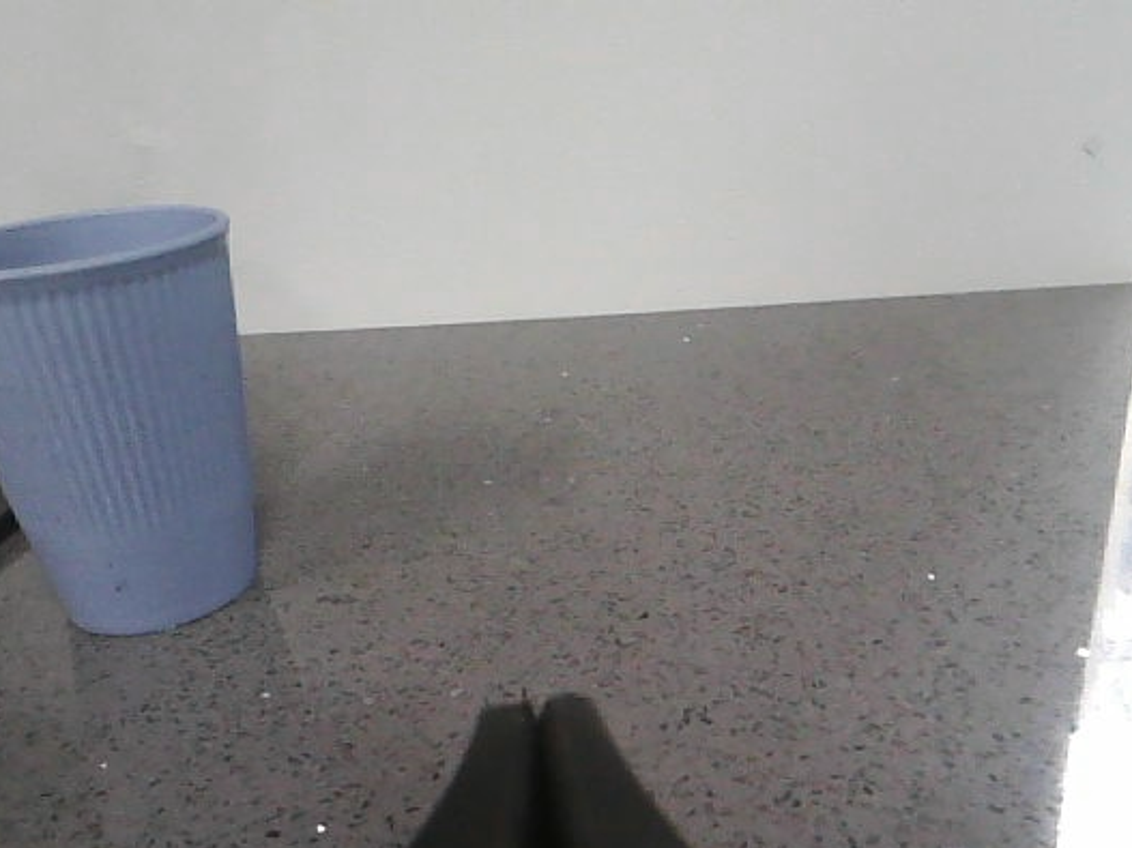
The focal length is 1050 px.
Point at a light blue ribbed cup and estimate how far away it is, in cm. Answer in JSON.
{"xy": [82, 333], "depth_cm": 25.5}
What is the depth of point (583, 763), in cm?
9.6
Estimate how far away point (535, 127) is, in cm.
52.1
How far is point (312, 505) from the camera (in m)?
0.374
